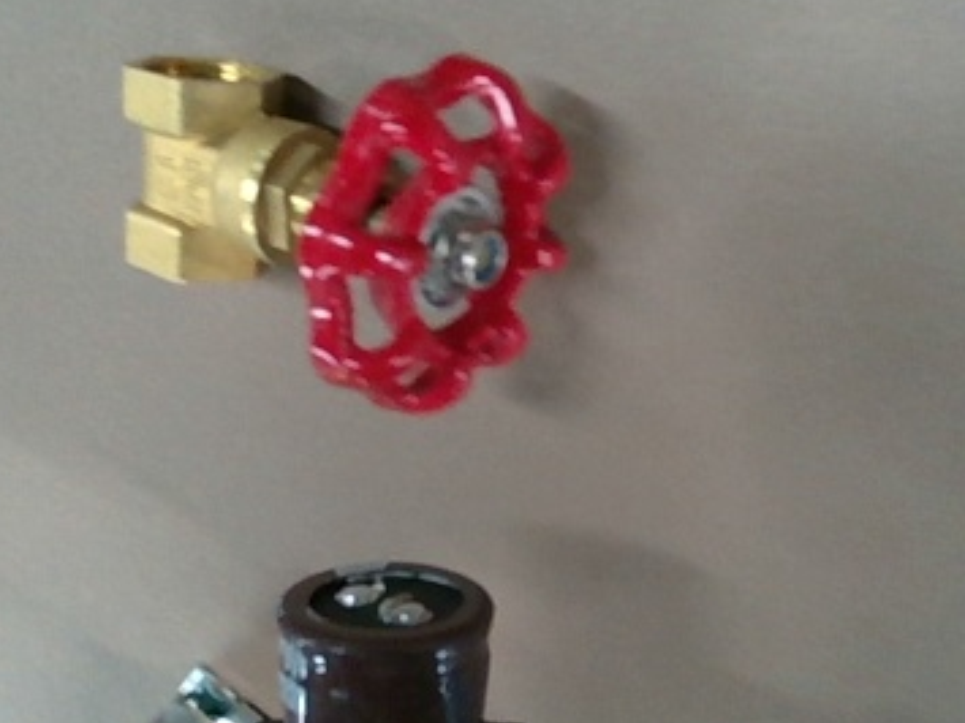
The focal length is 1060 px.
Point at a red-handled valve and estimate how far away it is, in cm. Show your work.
Position in the image: (425, 213)
Edges: (363, 390), (510, 77)
Size in pixels = sqrt((510 - 363)**2 + (390 - 77)**2) = 346 px
True size ~ 4.7 cm
Depth = focal length * true size / size in pixels = 1060 * 4.7 / 346 = 14.4 cm
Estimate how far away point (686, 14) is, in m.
0.154
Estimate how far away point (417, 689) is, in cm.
13.6
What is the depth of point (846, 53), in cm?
14.8
